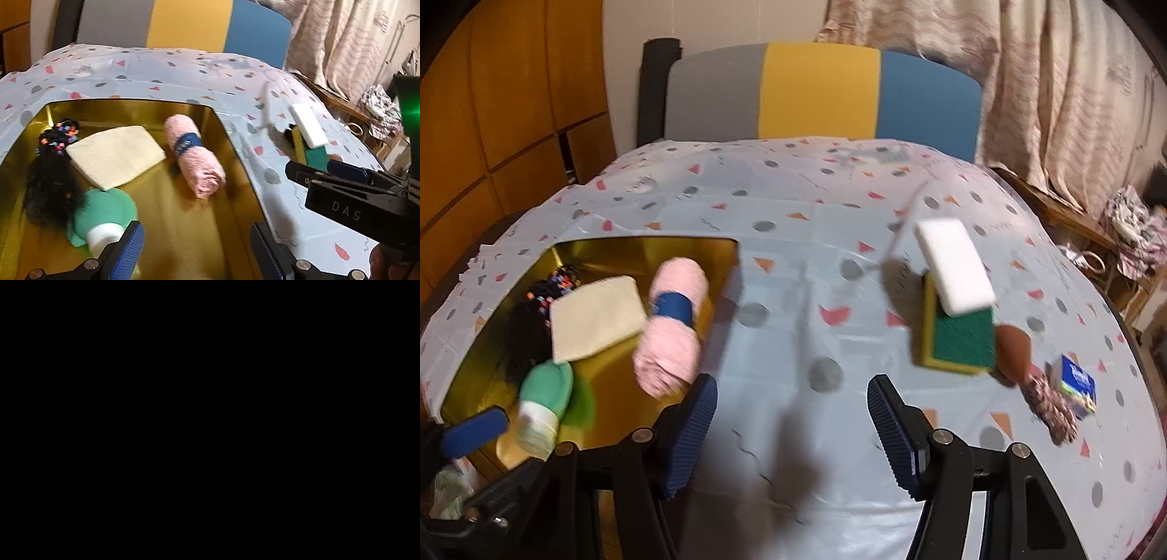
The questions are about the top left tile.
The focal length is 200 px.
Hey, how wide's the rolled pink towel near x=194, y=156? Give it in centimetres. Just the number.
3.8
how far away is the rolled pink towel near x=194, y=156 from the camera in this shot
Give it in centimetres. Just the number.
23.0
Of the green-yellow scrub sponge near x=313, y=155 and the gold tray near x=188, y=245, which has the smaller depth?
gold tray
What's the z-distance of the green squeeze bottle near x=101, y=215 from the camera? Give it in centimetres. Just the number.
16.2
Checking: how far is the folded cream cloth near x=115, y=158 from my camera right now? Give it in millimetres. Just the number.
231
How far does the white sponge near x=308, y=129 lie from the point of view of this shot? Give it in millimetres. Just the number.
343
